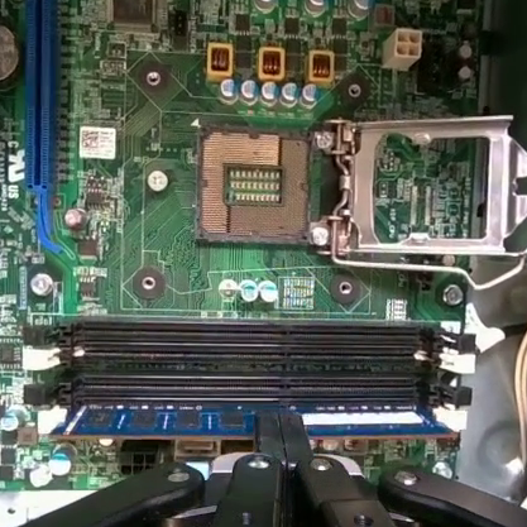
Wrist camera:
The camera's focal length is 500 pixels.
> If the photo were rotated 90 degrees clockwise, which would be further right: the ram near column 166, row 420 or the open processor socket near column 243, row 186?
the open processor socket
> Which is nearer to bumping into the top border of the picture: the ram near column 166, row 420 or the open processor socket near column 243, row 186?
the open processor socket
